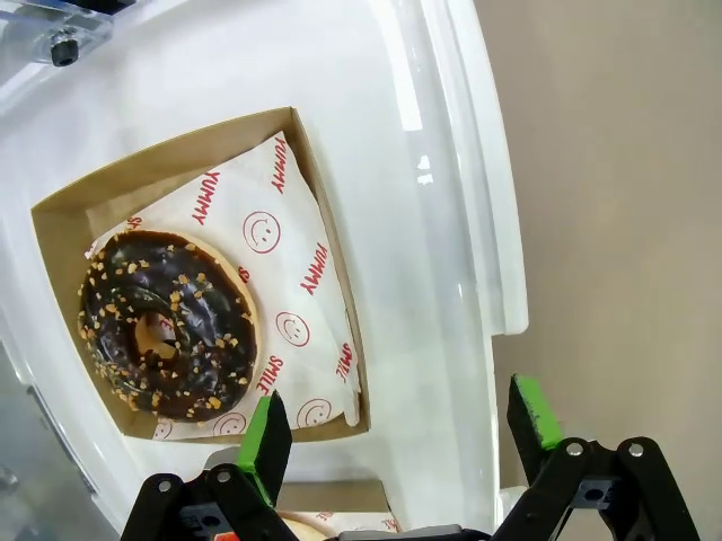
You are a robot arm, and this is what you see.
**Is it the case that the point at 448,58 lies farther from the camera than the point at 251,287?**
No.

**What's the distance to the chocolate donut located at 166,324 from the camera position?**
6.7 inches.

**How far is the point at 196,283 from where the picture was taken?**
6.0 inches.

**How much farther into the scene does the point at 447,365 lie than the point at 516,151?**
1.0 inches.

